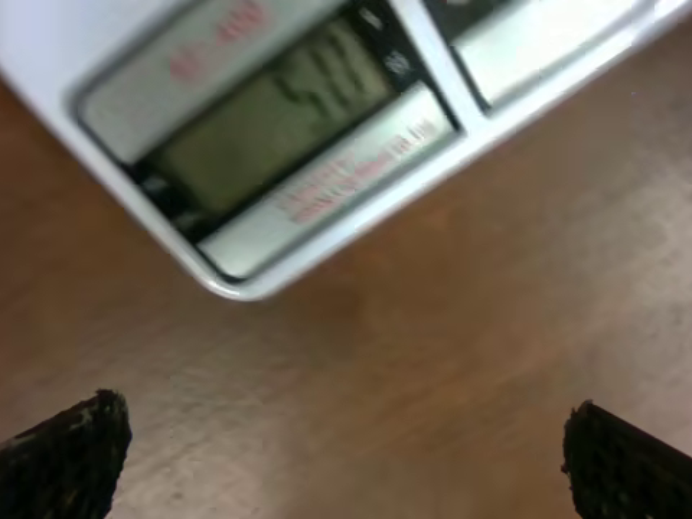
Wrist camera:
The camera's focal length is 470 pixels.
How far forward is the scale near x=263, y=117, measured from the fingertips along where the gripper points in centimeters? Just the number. 3.6
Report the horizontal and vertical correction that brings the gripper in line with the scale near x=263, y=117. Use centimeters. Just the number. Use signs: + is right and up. (-2.0, 5.5)
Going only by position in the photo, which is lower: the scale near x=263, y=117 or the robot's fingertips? the robot's fingertips
